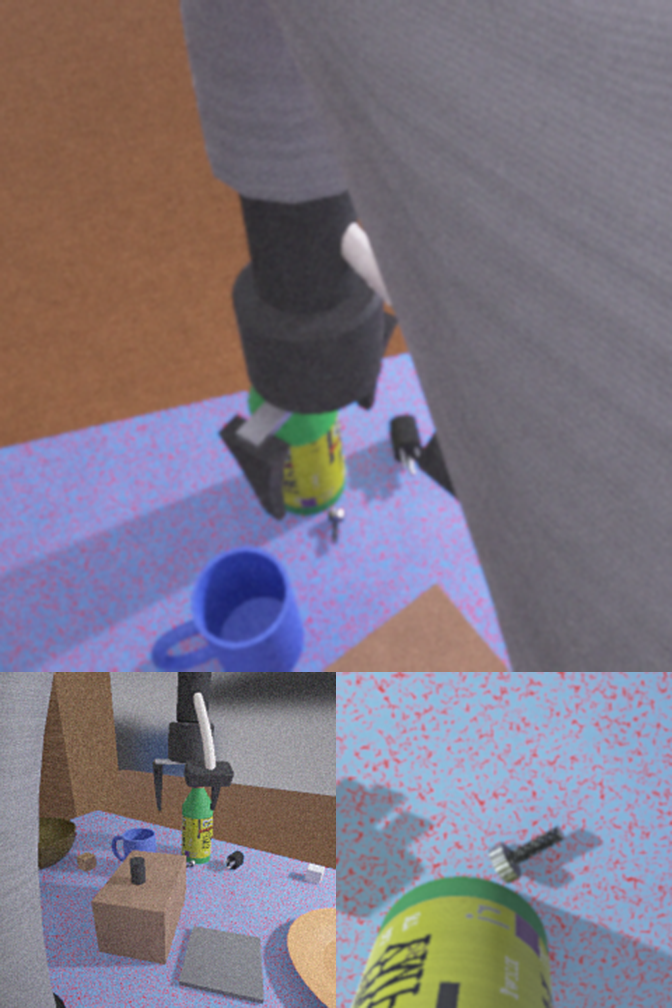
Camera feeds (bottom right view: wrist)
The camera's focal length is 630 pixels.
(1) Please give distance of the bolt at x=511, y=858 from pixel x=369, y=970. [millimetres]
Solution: 60 mm.
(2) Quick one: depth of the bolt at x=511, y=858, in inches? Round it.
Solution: 9 in.
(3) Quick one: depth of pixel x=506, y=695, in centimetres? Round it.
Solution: 21 cm.
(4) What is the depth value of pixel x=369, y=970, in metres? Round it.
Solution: 0.20 m.
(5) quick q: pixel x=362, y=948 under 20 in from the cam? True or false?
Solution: True.
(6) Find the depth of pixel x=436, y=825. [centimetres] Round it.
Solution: 23 cm.
